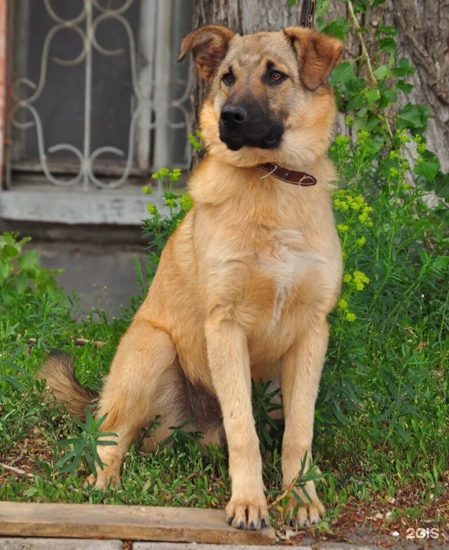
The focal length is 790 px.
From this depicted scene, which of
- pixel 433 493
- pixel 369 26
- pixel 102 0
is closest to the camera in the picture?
pixel 433 493

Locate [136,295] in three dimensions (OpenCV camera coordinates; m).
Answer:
(-0.66, 0.15, 5.91)

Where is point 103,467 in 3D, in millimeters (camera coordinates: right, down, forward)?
(-469, 744, 3070)

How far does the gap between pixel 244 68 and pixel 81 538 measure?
75.2 inches

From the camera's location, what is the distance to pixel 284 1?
4980 mm

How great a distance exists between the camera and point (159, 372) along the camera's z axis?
3318 millimetres

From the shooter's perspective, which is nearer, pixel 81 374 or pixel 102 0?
pixel 81 374

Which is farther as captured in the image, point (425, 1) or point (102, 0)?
point (102, 0)

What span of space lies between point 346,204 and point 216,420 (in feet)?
3.59

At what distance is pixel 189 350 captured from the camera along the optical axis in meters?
3.35

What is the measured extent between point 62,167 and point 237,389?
3.55 m

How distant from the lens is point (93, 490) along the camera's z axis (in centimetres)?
303

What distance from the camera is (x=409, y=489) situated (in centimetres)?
320

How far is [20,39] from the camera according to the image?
19.5ft

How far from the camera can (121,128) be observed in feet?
20.2

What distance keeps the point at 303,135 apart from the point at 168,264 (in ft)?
2.69

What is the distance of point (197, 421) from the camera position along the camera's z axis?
137 inches

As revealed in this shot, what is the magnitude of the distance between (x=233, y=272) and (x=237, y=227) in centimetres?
19

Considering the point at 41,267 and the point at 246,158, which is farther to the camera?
the point at 41,267

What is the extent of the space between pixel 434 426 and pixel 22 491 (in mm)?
1799

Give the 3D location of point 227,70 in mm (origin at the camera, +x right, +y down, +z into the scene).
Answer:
(11, -850, 3301)

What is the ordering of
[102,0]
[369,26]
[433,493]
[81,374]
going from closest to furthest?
1. [433,493]
2. [81,374]
3. [369,26]
4. [102,0]

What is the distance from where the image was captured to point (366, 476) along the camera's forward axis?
329 centimetres
